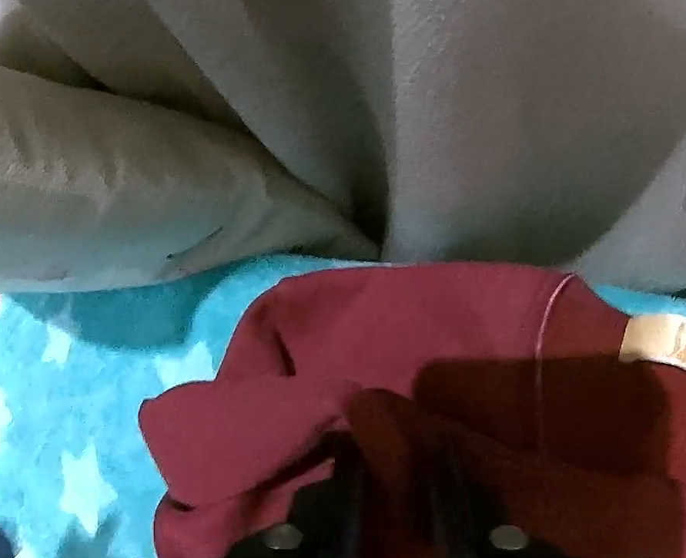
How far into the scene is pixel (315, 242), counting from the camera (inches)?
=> 12
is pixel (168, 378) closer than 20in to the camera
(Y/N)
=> Y.
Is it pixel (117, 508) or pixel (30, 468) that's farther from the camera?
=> pixel (30, 468)
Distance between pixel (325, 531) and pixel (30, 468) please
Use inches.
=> 14
